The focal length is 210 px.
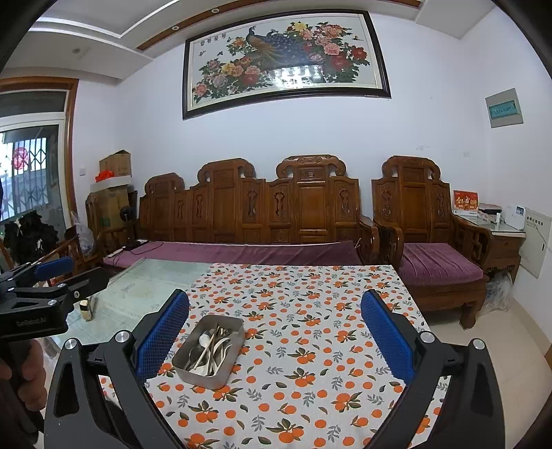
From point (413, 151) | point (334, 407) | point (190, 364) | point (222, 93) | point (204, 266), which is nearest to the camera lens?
point (334, 407)

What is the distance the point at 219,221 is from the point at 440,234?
178.8cm

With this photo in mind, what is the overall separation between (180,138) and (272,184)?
3.374 feet

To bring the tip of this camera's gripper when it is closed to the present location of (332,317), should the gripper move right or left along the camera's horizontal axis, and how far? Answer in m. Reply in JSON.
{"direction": "right", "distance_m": 0.170}

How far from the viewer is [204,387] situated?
0.352m

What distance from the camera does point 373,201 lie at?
144.5 cm

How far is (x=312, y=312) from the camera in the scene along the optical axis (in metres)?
0.613

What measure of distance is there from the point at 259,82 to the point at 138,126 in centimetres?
144.4

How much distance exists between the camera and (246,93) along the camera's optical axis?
1483mm

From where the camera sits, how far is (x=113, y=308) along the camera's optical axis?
628mm

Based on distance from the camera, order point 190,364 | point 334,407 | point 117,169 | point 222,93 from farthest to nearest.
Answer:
point 117,169, point 222,93, point 190,364, point 334,407

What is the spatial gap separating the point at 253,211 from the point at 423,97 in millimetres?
1750

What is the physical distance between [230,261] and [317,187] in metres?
0.812

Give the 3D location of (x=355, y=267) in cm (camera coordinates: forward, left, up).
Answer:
(87.4, -35.2, -14.9)

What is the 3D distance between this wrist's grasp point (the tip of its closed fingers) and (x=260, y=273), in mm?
789

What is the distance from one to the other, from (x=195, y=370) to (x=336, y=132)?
5.353ft

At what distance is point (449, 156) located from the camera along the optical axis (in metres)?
1.208

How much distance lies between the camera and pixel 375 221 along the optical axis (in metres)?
1.259

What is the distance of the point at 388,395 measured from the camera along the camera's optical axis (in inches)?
11.41

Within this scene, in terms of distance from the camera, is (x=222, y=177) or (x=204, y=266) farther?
(x=222, y=177)

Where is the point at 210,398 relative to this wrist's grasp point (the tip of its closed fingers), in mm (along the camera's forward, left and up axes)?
(199, 135, -308)

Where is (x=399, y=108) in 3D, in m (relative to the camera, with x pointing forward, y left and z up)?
(1.242, -0.976, 0.978)

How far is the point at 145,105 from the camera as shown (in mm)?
1704

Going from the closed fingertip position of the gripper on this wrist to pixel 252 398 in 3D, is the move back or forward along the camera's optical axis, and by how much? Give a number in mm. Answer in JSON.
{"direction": "forward", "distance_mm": 206}

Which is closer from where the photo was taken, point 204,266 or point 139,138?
point 204,266

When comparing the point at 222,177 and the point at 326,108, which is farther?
the point at 222,177

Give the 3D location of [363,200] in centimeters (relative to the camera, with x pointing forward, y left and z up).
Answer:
(150.2, -67.5, 24.5)
